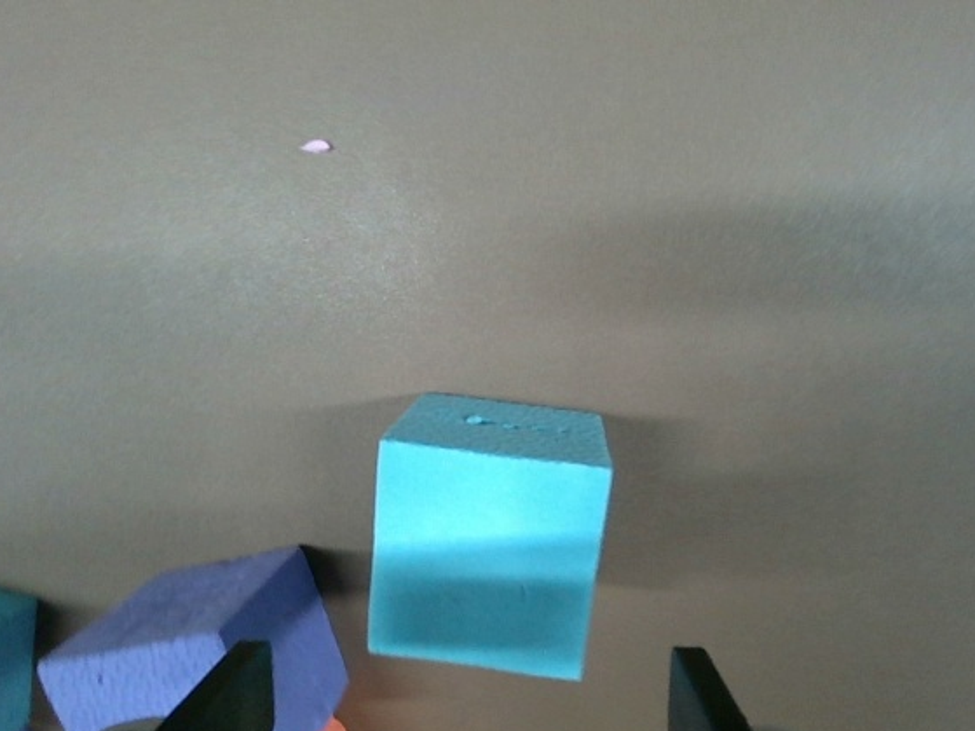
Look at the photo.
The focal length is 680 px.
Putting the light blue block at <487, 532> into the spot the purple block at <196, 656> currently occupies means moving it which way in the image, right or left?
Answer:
left
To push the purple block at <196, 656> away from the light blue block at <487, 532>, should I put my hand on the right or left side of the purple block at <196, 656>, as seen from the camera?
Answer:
right
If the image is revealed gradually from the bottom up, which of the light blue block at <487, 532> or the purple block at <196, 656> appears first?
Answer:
the purple block
